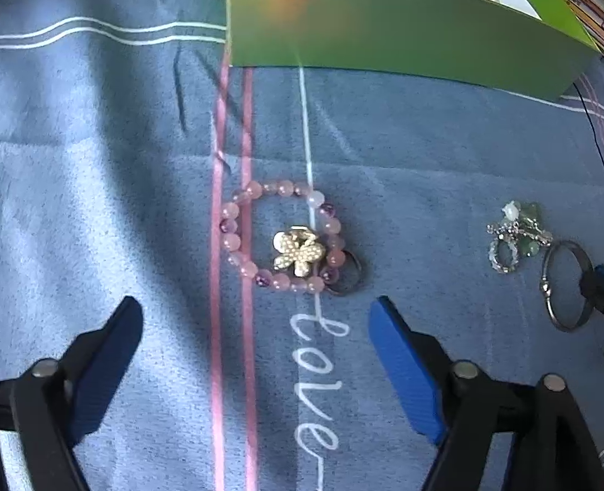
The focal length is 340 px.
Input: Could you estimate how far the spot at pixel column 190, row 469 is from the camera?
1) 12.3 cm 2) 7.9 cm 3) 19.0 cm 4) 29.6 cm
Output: 1
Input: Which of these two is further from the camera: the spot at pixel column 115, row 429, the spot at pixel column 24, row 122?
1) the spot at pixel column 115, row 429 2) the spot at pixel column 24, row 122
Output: 2
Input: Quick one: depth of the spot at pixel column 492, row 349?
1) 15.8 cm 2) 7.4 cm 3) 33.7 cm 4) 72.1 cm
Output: 1
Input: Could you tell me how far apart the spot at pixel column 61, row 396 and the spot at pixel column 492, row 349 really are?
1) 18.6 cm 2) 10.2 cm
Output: 1
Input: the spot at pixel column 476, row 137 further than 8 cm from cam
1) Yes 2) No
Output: 1
